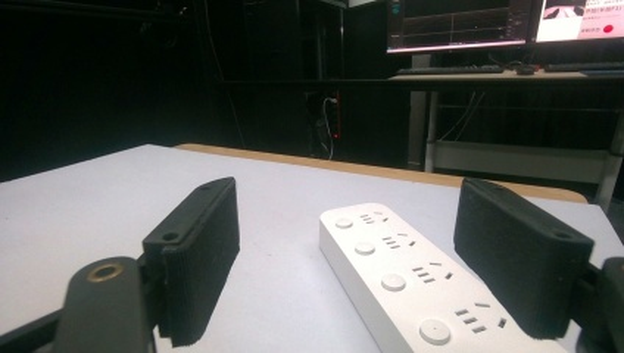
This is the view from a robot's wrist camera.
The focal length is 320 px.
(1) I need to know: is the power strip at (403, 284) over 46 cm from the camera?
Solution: nope
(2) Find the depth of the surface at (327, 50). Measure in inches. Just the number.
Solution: 82.1
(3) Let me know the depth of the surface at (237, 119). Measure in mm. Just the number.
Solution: 1726
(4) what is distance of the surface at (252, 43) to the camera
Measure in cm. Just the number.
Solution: 155.7
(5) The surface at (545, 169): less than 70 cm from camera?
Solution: nope
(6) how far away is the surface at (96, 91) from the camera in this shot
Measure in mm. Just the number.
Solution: 983
